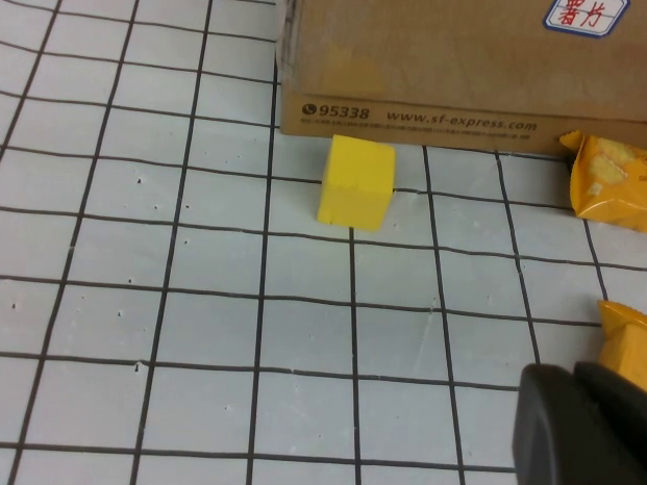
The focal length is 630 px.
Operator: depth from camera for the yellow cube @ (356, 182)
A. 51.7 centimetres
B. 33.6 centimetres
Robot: B
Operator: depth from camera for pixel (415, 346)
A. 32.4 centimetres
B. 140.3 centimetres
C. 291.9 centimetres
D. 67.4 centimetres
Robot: A
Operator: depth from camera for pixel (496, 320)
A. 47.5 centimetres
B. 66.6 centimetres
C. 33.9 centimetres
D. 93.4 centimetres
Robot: C
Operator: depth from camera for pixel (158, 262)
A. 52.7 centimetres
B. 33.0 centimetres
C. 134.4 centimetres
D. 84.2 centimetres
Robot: B
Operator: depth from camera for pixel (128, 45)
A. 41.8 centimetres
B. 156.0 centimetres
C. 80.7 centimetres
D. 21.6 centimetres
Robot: A
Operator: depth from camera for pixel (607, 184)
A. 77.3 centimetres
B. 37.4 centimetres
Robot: B
